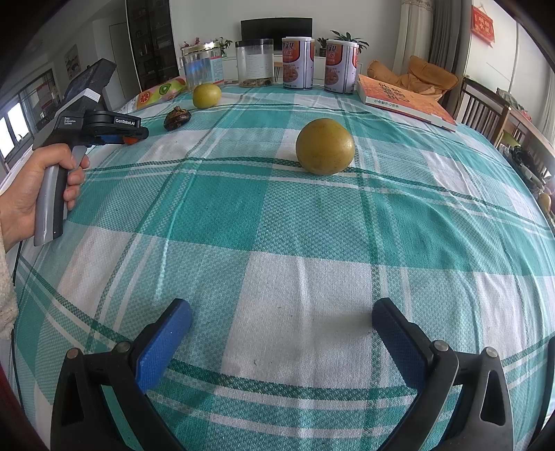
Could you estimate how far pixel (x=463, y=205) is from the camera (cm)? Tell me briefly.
The depth of pixel (x=463, y=205) is 15.7 centimetres.
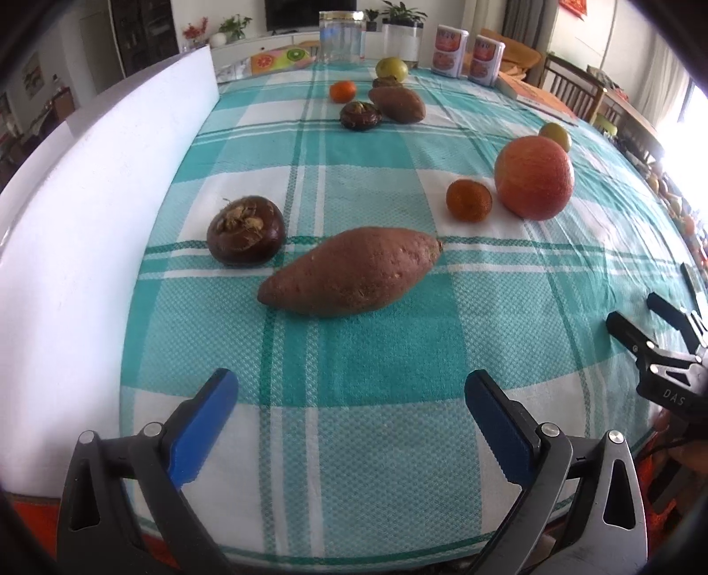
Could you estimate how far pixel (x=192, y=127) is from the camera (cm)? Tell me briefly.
The depth of pixel (x=192, y=127) is 22.4 centimetres.
